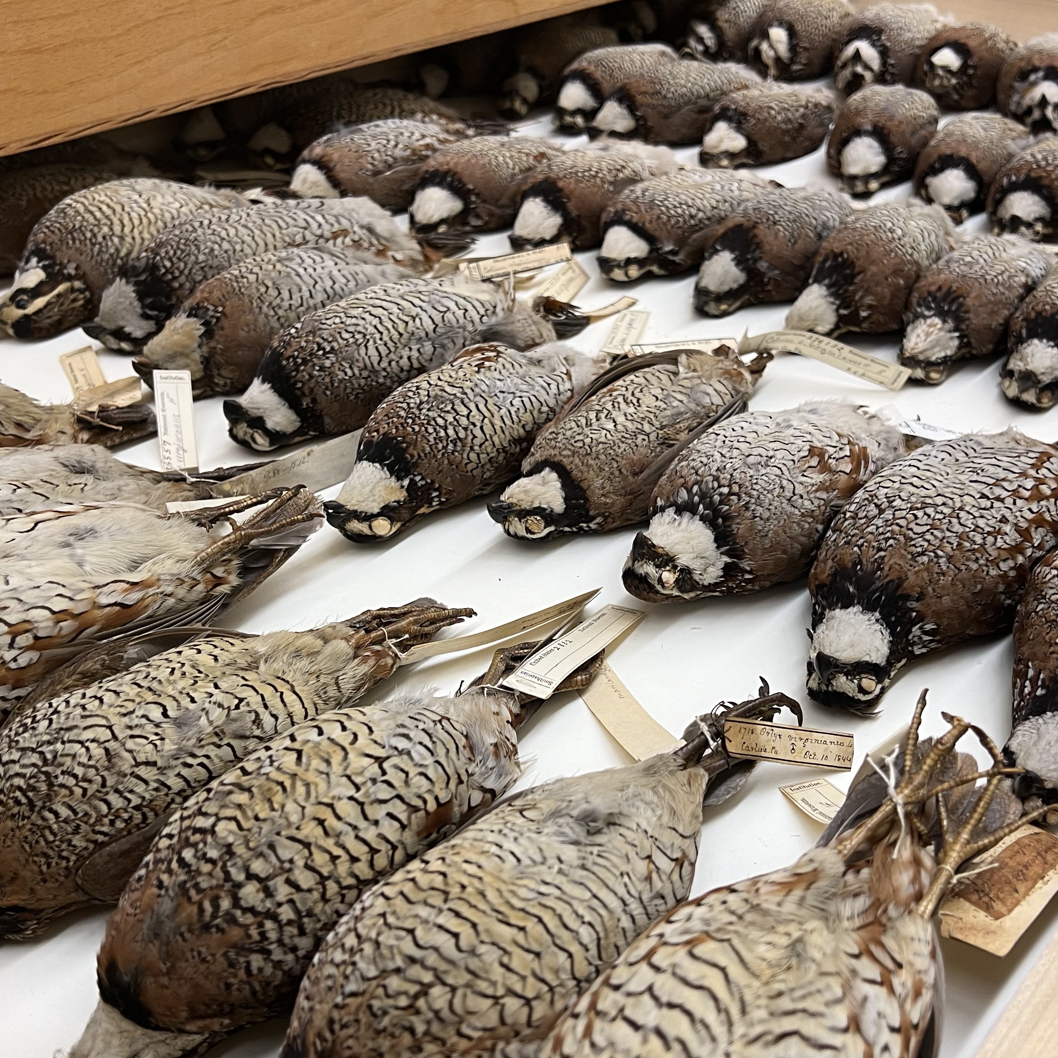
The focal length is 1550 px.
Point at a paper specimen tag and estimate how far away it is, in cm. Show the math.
Position in the image: (830, 356)
Edges: (742, 340), (908, 378)
Span in pixels = √((908 - 742)² + (378 - 340)²) = 170 px
Actual span ≈ 7.0 cm
Distance = focal length · actual span / span in pixels = 1550 · 7.0 / 170 = 63.8 cm
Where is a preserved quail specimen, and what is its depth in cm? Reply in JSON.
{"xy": [106, 779], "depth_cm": 41.8}
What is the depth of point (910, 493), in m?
0.502
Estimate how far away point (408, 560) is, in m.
0.561
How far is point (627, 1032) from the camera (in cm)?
33.8
